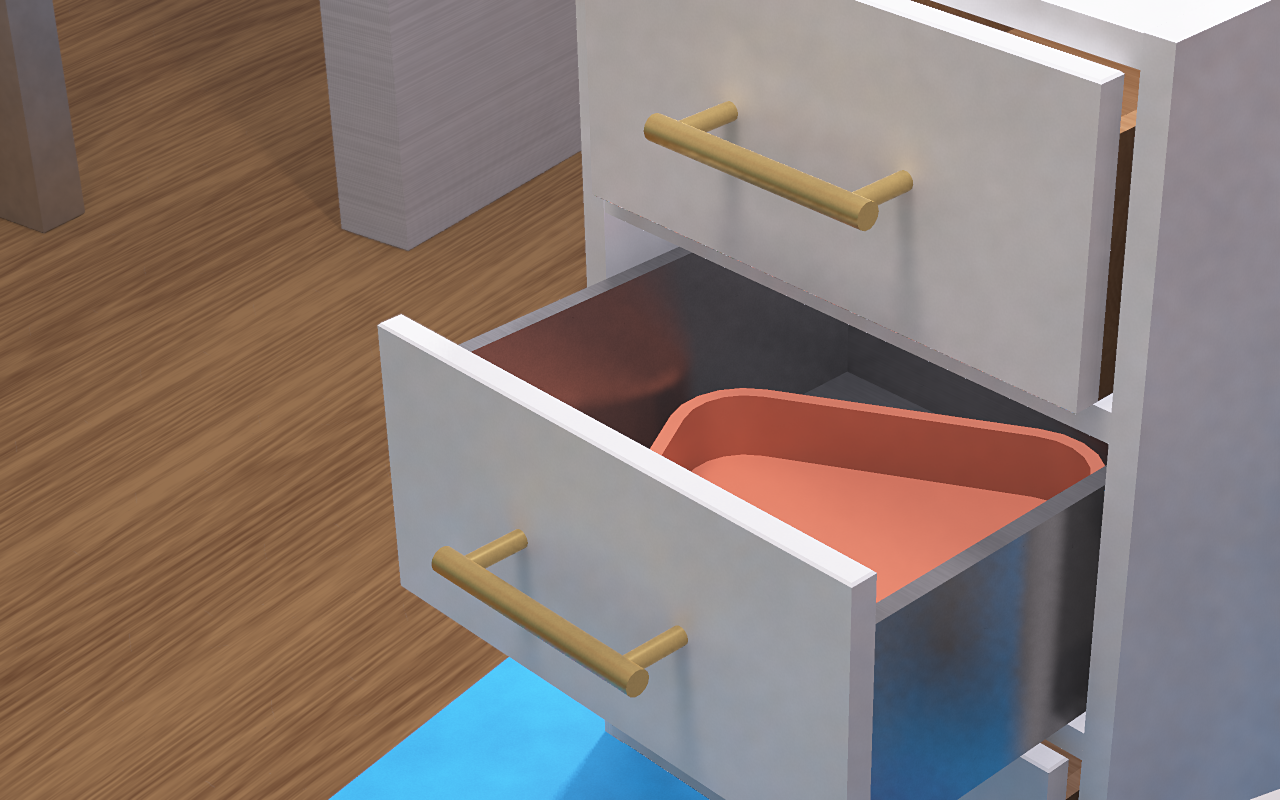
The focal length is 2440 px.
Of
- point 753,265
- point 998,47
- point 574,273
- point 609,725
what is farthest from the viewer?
point 574,273

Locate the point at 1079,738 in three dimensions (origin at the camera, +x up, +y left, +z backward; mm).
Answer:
(-128, -166, -920)

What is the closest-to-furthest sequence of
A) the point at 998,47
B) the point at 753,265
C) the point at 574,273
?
the point at 998,47, the point at 753,265, the point at 574,273

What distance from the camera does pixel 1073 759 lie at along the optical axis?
1119mm

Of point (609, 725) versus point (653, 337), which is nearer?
point (653, 337)

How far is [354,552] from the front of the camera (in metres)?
2.47

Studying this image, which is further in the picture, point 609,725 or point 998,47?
point 609,725

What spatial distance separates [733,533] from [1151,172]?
18.2cm

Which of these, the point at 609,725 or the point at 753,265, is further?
the point at 609,725

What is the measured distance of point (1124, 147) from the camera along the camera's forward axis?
80.6cm

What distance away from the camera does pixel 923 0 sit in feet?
3.58

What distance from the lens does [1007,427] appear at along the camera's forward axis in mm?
1039

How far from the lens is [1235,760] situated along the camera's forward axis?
38.80 inches

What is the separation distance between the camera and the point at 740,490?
3.471ft

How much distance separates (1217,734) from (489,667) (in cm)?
138.3

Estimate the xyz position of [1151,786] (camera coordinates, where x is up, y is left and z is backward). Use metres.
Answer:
(-0.149, -0.198, -0.942)

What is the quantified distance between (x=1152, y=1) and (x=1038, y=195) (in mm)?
73

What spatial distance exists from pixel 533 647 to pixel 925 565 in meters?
0.17

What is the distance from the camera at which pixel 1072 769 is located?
111.3 centimetres

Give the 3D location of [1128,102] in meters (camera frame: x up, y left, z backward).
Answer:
(0.130, -0.214, -1.067)

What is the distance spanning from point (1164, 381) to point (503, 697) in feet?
1.51

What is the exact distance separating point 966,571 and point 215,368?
205.8cm

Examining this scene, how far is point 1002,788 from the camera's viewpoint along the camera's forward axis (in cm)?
94.5
